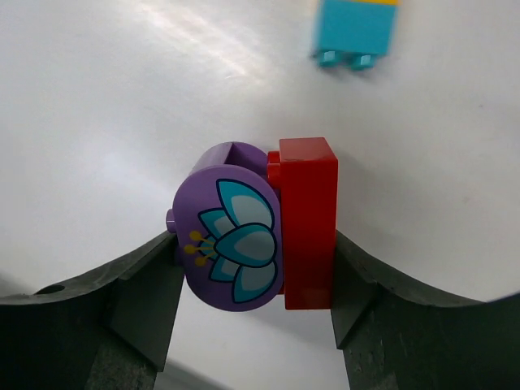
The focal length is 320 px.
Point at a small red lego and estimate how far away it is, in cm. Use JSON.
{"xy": [302, 170], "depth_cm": 10.6}
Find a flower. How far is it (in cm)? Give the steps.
Location: (239, 244)
Endpoints: (199, 219), (274, 262)
Span in the image = √((274 − 199)² + (262 − 219)²) = 86 px
Physical span ≈ 3.2 cm
Distance from the camera = focal length × physical span ÷ span in the image = 320 × 3.2 ÷ 86 = 11.9 cm
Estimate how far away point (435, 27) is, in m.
0.159
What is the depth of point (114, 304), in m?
0.077
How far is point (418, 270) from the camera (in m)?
0.195
